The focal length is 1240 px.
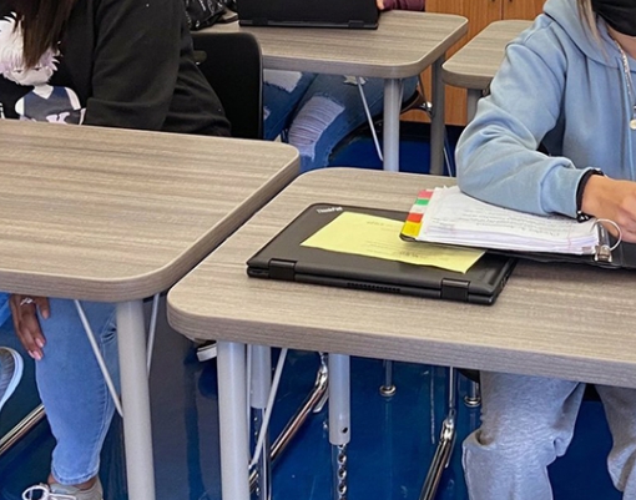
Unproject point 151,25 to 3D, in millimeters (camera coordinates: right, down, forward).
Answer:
(-279, -377, 2078)

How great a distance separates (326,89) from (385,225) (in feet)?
4.77

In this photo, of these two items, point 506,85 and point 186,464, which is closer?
point 506,85

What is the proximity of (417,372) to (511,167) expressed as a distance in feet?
4.22

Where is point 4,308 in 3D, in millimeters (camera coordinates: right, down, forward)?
(-507, 95, 2013)

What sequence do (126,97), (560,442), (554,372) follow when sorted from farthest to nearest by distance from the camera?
(126,97) → (560,442) → (554,372)

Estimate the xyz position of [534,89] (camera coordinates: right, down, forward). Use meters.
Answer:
(0.29, -0.22, 1.67)

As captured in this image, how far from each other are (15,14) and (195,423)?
0.91 meters

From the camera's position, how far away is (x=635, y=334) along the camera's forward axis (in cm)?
124

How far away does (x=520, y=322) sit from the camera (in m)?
1.28

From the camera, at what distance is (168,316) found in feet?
4.43

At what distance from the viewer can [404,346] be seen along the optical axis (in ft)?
4.11

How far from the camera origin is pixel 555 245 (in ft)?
4.51

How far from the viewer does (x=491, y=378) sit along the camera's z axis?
1640 mm

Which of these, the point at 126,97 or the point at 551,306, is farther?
the point at 126,97

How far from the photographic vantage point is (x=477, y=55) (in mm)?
2494

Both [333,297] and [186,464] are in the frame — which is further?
[186,464]

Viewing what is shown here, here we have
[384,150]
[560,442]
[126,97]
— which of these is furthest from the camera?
[384,150]

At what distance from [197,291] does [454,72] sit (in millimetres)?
1137

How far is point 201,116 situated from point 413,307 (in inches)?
37.0

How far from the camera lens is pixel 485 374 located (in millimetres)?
1661

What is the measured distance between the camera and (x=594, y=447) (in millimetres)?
2406

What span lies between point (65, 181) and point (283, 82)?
4.02ft
